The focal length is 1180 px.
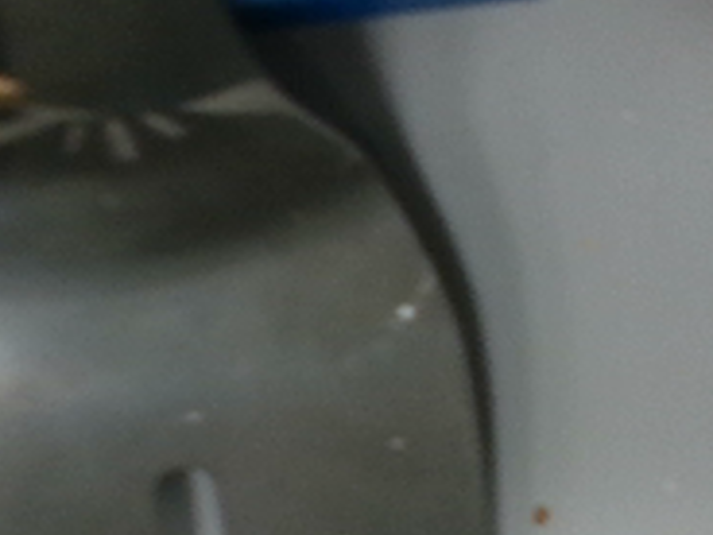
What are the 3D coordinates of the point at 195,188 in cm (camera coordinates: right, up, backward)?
(-1.0, 0.5, -7.3)

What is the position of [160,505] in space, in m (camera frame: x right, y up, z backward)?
(-0.014, -0.017, -0.081)

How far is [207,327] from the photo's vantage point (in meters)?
0.08

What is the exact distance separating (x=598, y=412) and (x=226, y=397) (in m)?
0.03

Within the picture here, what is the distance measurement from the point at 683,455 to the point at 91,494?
45 mm

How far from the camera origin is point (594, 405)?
8.9cm

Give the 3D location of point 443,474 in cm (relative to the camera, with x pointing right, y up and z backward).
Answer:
(0.6, -1.5, -8.5)

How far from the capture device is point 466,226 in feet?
0.27

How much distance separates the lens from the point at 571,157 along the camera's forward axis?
3.24 inches

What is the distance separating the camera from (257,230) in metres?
0.07

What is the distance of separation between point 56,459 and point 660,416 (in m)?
0.04

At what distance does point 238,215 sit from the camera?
74 millimetres

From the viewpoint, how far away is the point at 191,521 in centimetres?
8.2

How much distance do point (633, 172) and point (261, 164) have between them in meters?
0.03

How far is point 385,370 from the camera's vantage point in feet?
0.26

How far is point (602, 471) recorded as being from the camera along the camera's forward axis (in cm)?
9.1
